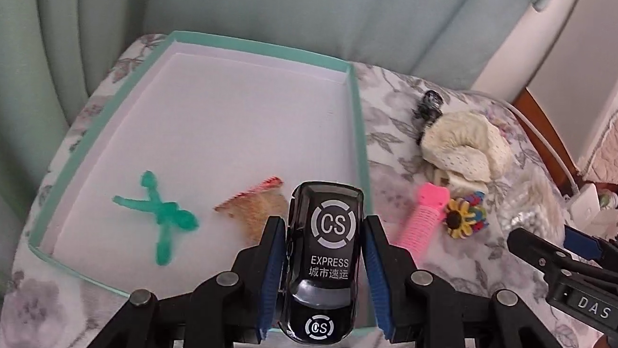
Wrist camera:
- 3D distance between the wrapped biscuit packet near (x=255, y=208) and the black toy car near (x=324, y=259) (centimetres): 9
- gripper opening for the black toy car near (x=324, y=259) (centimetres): 3
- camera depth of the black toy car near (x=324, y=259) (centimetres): 10
